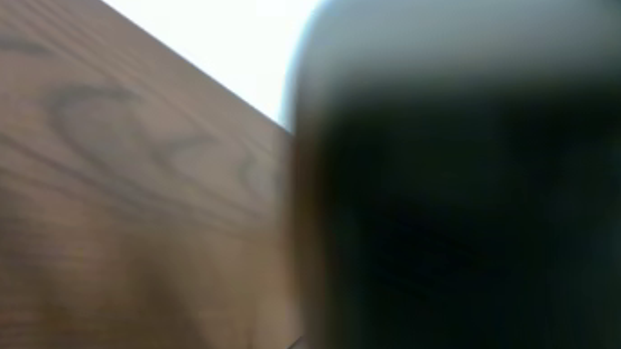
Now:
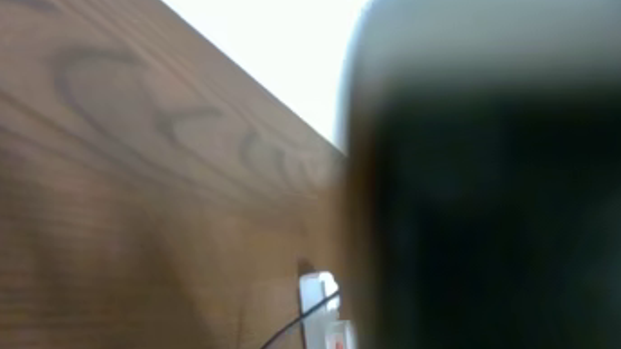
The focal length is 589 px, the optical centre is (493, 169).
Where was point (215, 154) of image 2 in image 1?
[213, 180]
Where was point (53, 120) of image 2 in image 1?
[50, 158]
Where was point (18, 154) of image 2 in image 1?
[18, 194]
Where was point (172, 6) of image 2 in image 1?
[161, 39]
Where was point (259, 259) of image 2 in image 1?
[263, 280]
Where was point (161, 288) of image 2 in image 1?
[166, 314]
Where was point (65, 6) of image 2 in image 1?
[56, 48]
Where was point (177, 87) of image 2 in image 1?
[171, 118]
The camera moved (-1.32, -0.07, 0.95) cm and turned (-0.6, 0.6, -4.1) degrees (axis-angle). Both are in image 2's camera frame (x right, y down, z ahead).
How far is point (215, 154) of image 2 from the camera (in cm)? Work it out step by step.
Match in image 1: (213, 180)
Lens distortion: small
Corrected for the turn = (213, 180) rotated by (0.6, -0.6, 4.1) degrees = (206, 154)
Shift in x = 206 - 215 = -9 px, too small to triangulate
Depth ≈ 51.6 cm
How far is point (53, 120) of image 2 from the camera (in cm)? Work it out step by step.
Match in image 1: (50, 158)
Lens distortion: too large to triangulate
Depth ≈ 32.3 cm
